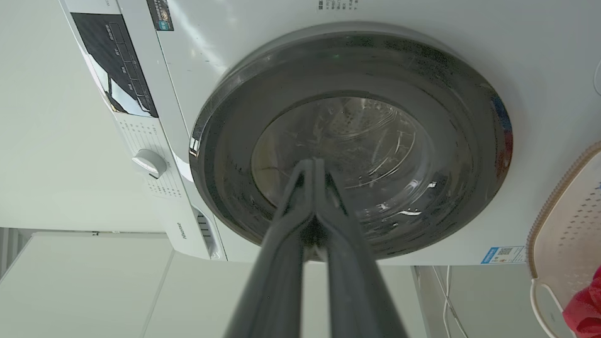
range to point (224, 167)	0.5 metres
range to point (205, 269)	1.5 metres
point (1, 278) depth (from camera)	1.5 metres
